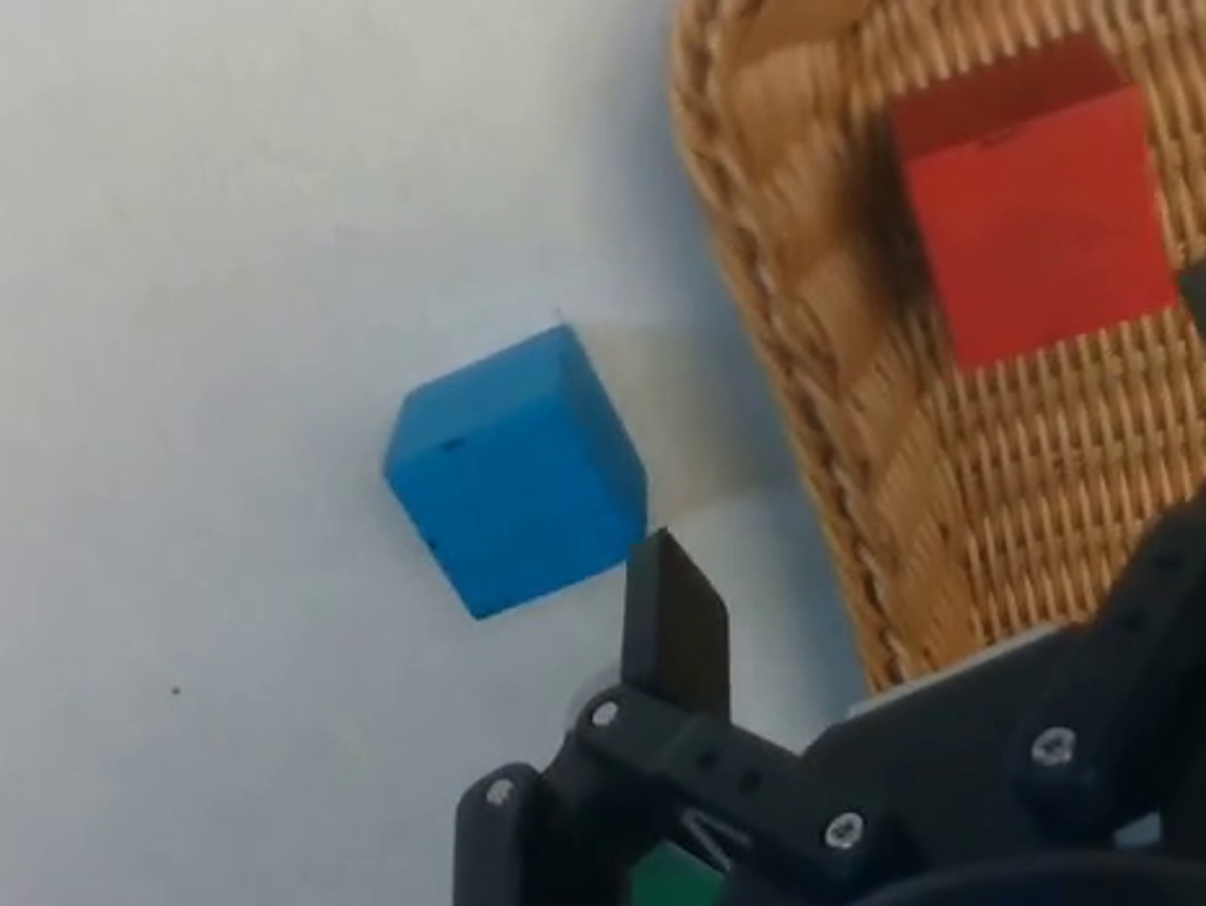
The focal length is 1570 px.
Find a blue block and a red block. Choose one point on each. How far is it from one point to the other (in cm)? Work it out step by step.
Blue block: at (513, 469), depth ≈ 38.7 cm
Red block: at (1031, 198), depth ≈ 33.3 cm
Gap in the image plane ≈ 12.7 cm
Depth gap = 38.7 - 33.3 = 5.4 cm
Distance = √(gap in the image plane² + depth gap²) = √(12.7² + 5.4²) = 13.8 cm
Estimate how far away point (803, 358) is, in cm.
35.9
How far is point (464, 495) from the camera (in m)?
0.39
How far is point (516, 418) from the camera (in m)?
0.38
